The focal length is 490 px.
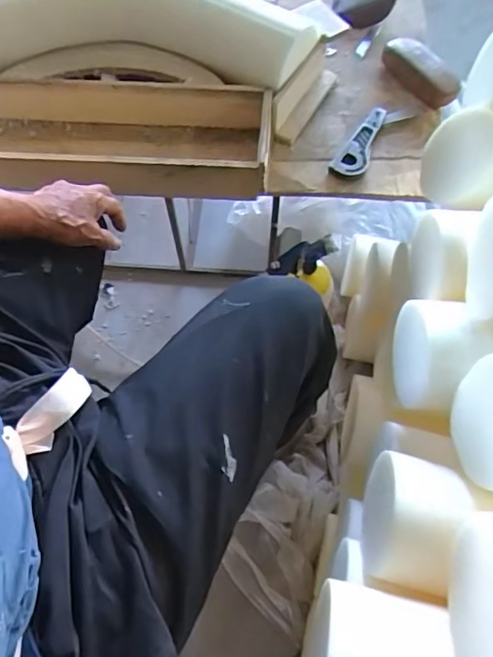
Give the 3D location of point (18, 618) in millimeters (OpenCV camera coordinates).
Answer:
(-127, 161, 272)

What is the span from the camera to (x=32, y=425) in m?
0.377

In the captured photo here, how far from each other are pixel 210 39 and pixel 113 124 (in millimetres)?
226

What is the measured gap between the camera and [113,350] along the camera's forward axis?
105.2 centimetres

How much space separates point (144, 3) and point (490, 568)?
858 mm

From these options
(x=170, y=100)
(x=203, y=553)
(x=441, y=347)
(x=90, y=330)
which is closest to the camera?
(x=203, y=553)

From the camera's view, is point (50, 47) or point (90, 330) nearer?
point (50, 47)

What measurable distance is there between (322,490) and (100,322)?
593 millimetres

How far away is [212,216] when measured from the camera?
1137 millimetres

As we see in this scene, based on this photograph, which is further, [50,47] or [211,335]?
[50,47]

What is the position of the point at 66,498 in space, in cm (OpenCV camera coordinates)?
(-13.1, 12.5, 35.7)

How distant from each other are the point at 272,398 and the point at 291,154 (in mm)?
493

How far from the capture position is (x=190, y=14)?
0.771 metres

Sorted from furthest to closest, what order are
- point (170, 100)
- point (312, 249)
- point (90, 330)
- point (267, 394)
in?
point (90, 330) > point (312, 249) > point (170, 100) > point (267, 394)

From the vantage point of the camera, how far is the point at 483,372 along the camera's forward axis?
0.493 meters

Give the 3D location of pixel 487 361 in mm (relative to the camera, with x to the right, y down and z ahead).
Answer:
(243, 33, 492)

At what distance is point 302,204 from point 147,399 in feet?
2.646

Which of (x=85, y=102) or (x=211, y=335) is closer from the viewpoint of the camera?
(x=211, y=335)

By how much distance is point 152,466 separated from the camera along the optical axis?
1.279ft

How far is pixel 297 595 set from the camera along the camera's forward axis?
814 millimetres

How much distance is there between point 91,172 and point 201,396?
1.487 ft

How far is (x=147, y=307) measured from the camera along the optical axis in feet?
3.604

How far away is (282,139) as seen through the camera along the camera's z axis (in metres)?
0.812
